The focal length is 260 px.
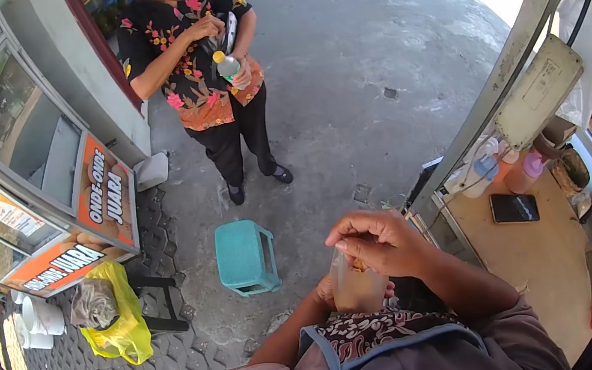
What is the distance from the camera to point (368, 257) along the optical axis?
263mm

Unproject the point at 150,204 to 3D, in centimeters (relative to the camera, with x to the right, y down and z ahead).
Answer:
(-110.6, 14.6, 176.9)

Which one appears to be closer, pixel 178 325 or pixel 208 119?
pixel 208 119

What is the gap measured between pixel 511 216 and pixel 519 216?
0.182 feet

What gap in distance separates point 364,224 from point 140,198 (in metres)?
2.003

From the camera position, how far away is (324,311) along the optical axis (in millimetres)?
446

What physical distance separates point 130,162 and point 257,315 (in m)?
1.369

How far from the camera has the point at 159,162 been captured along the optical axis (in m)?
1.818

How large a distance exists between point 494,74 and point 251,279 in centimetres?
117.6

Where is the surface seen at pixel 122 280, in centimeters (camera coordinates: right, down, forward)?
(-82.7, 44.2, 98.5)

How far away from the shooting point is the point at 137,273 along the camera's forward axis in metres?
1.575

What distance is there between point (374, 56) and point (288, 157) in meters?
1.468

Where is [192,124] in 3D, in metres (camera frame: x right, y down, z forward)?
(-0.400, -0.232, 0.943)

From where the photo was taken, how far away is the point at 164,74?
67.6 cm

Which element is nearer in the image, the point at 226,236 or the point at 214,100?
the point at 214,100

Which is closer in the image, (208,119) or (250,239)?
(208,119)

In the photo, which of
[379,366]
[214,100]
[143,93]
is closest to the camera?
[379,366]

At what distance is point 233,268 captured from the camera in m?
1.153

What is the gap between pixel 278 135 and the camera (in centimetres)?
189.7

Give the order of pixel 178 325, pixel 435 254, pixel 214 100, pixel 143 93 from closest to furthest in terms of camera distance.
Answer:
1. pixel 435 254
2. pixel 143 93
3. pixel 214 100
4. pixel 178 325

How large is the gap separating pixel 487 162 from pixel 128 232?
1.680 meters

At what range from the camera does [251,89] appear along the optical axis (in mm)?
958

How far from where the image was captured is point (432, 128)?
5.529ft
